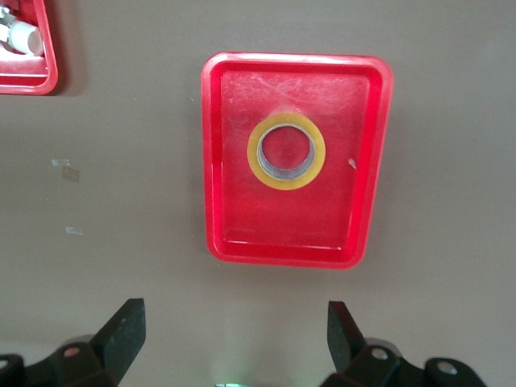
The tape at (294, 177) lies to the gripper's right.
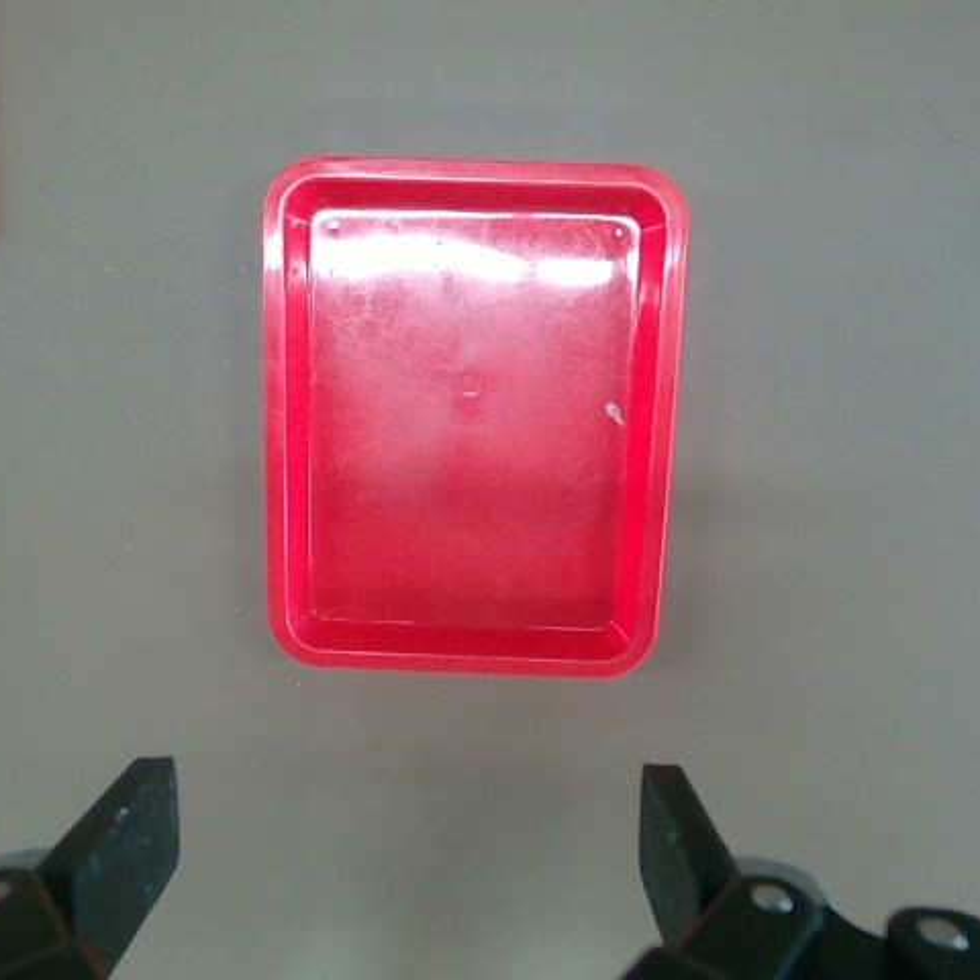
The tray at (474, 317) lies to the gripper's right.
